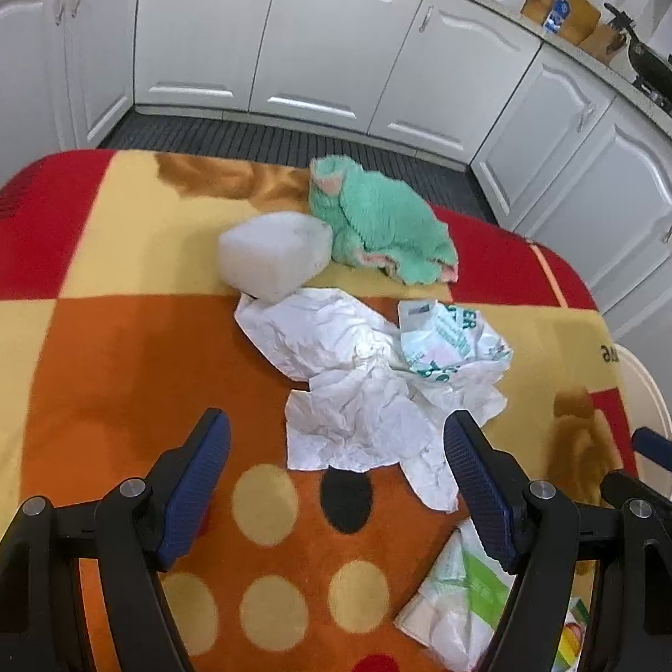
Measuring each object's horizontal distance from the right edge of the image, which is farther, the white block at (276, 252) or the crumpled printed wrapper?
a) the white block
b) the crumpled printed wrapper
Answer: a)
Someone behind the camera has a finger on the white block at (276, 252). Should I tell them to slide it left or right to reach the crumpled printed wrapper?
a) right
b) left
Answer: a)
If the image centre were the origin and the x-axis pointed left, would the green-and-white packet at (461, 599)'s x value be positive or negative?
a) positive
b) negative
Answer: b)
